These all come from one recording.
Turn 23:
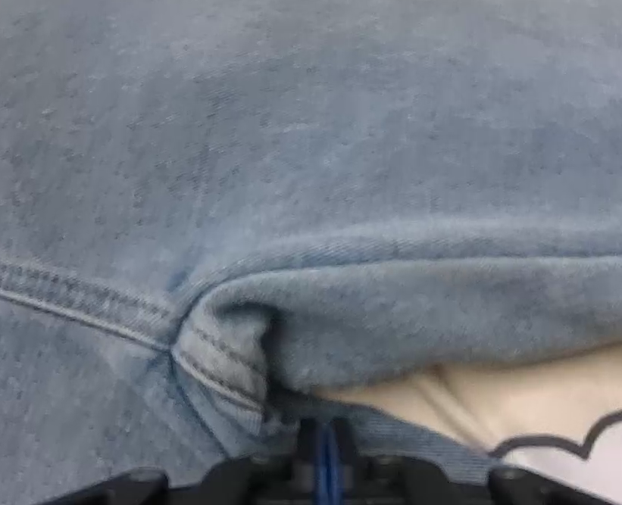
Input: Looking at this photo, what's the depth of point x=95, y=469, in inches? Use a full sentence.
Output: Relative to the camera, point x=95, y=469 sits at a depth of 5.2 inches.
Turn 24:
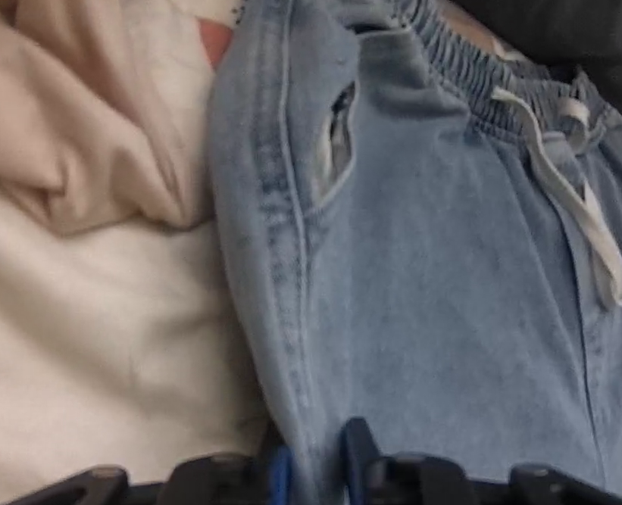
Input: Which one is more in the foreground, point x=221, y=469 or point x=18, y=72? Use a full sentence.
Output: Between point x=18, y=72 and point x=221, y=469, the nearer to the camera turns out to be point x=221, y=469.
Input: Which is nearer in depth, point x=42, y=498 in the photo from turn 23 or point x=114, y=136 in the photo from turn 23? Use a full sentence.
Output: Between point x=42, y=498 in the photo from turn 23 and point x=114, y=136 in the photo from turn 23, the one closer to the camera is point x=42, y=498 in the photo from turn 23.
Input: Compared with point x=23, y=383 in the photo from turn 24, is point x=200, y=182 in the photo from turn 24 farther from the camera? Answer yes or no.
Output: Yes
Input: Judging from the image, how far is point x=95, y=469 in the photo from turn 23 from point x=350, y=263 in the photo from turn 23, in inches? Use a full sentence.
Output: Measured in 3D, the distance from point x=95, y=469 in the photo from turn 23 to point x=350, y=263 in the photo from turn 23 is 3.4 inches.
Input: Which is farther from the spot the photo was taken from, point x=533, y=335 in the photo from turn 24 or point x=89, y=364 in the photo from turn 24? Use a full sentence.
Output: Of point x=533, y=335 in the photo from turn 24 and point x=89, y=364 in the photo from turn 24, the one with the larger depth is point x=533, y=335 in the photo from turn 24.
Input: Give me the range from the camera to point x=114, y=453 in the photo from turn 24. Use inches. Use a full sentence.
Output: Point x=114, y=453 in the photo from turn 24 sits 5.3 inches from the camera.
